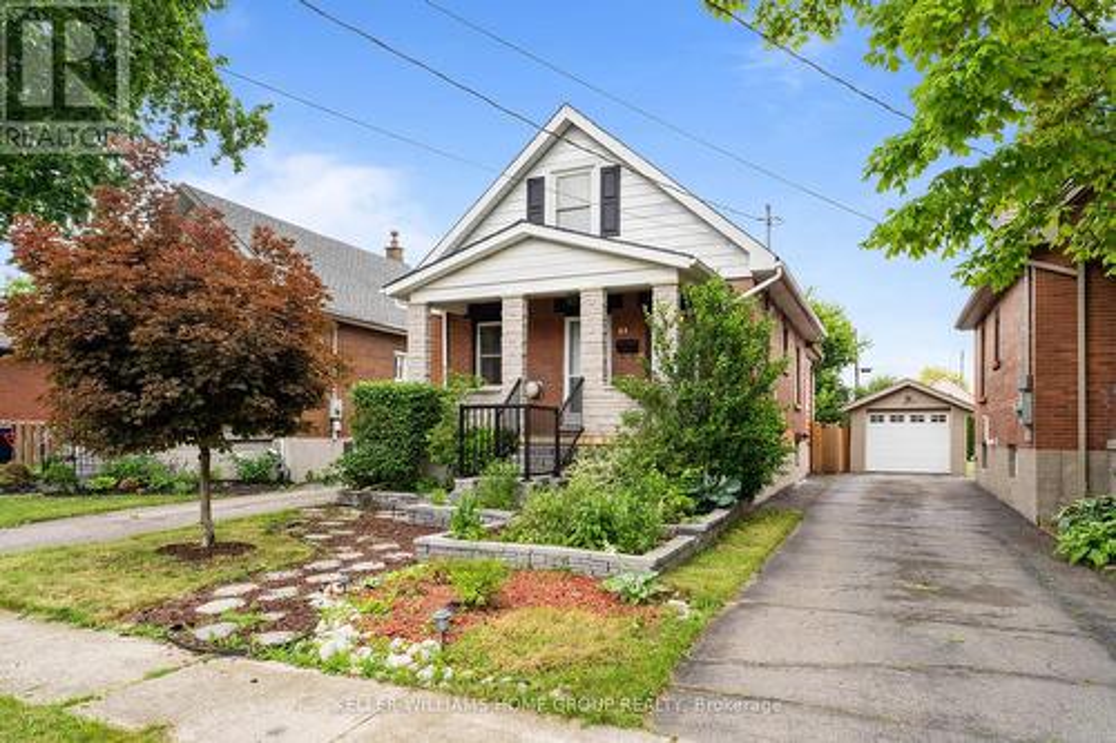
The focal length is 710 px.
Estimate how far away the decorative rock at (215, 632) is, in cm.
492.6
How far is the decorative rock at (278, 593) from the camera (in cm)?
591.0
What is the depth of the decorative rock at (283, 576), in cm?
654.3
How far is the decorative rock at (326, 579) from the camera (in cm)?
643.9
